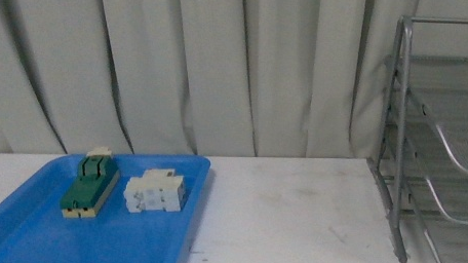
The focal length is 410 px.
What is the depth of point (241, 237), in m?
0.548
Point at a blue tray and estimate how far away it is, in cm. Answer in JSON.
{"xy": [28, 254], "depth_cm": 51.5}
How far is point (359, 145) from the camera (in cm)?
72.1
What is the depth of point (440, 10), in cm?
59.4
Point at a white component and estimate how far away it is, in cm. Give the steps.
Position in the image: (158, 191)
Opposite edges: (124, 191), (184, 189)
Size in pixels = sqrt((184 - 124)**2 + (191 - 189)**2) = 60 px
Physical size ~ 8.1 cm
Distance from the camera = focal length * physical size / size in pixels = 410 * 8.1 / 60 = 55.4 cm
